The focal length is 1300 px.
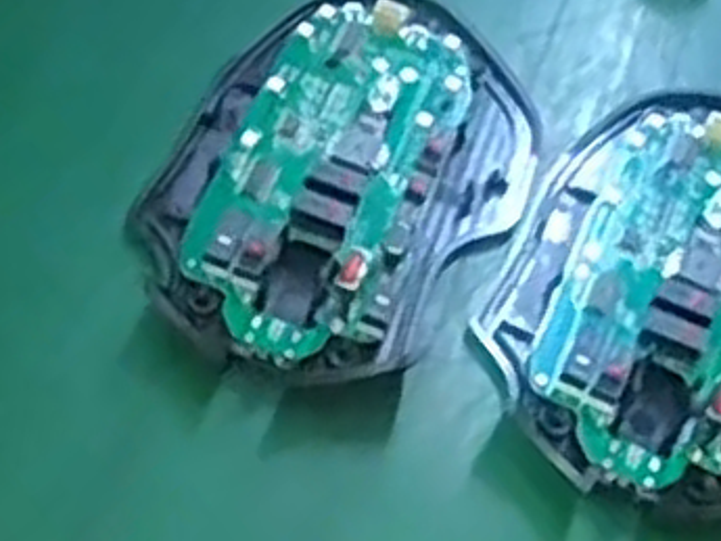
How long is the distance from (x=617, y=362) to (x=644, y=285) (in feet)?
0.073

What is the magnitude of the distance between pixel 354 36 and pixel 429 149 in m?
0.037

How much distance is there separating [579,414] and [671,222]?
0.185ft

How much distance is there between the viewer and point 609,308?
10.72 inches

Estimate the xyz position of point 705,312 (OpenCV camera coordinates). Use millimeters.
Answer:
(71, 9, 272)

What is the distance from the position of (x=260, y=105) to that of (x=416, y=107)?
3.6 centimetres

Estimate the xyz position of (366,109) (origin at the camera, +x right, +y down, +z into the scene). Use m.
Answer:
(0.001, -0.037, 0.296)

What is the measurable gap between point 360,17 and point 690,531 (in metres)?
0.141

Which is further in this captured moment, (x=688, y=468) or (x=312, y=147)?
(x=312, y=147)

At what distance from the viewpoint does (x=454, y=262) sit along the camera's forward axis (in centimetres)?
28.3

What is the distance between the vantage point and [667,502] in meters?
0.257

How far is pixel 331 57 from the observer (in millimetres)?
306

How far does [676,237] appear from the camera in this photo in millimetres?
288

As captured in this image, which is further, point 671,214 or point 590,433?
point 671,214

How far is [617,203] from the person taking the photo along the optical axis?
0.292 m

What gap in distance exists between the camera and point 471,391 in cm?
26.6

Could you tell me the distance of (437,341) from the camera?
0.270 metres

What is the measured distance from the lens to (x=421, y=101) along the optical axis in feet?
0.988

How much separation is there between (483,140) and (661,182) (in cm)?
4.1

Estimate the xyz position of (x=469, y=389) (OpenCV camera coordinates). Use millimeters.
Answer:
(22, 24, 266)
